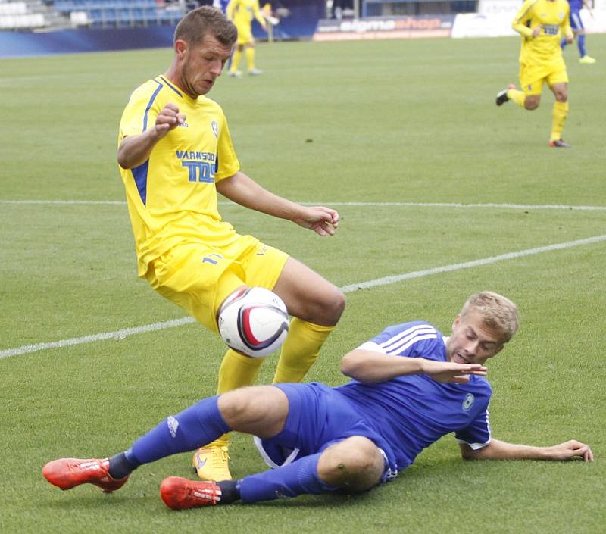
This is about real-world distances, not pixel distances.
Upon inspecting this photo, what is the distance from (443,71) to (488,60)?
6.13m

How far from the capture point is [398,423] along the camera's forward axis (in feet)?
28.1

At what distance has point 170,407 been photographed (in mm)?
10671

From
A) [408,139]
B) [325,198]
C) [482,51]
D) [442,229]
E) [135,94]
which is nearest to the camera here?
[135,94]

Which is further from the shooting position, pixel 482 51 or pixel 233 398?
pixel 482 51

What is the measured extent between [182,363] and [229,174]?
2001mm

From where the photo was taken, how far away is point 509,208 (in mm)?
20940

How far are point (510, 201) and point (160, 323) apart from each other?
827 cm

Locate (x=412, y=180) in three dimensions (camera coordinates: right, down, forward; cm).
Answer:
(122, -96, 2457)

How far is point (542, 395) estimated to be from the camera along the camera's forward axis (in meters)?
10.8

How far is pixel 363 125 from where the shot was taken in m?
35.1

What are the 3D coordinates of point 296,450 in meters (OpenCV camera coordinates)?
(-0.02, 0.71, 8.50)

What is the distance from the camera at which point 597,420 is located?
32.9 feet

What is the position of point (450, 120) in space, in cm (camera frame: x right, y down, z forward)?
(238, -236, 3568)

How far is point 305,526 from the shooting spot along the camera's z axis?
303 inches

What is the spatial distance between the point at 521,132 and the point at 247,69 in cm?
3024

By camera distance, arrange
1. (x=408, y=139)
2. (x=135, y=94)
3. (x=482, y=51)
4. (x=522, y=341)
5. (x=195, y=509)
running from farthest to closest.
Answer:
(x=482, y=51) → (x=408, y=139) → (x=522, y=341) → (x=135, y=94) → (x=195, y=509)

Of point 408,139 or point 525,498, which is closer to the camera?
point 525,498

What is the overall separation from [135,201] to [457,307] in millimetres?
5089

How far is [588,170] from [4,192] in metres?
6.60

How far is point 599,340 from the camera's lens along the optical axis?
12.6m

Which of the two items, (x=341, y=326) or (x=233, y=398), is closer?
(x=233, y=398)

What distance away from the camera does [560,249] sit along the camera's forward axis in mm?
17484
